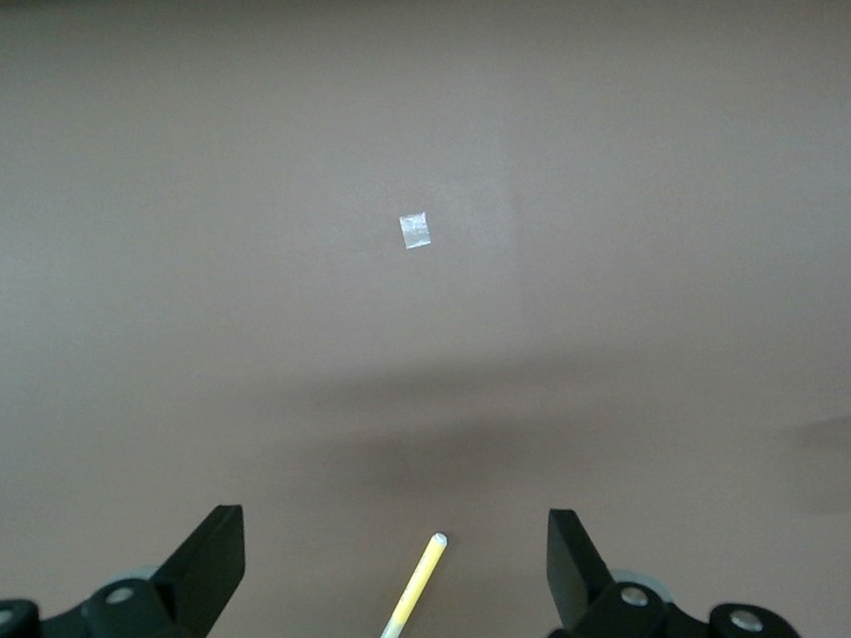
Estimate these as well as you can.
How far from the tips of my gripper is the small pale scrap?

35.1 centimetres

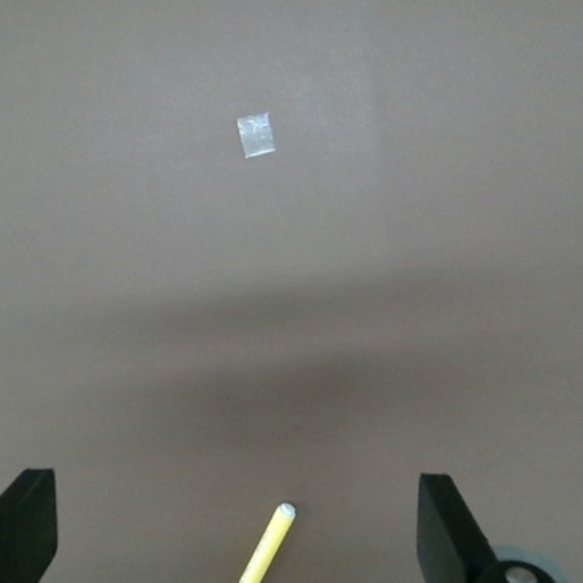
How far from the tips of my gripper is the small white scrap?

33.9 centimetres

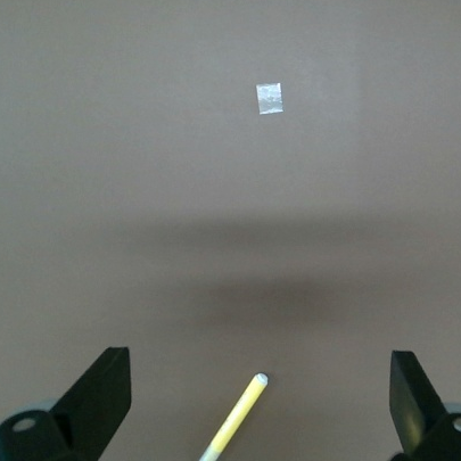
How far from the tips of my gripper is the yellow pen at (231, 425)?

36.9 centimetres

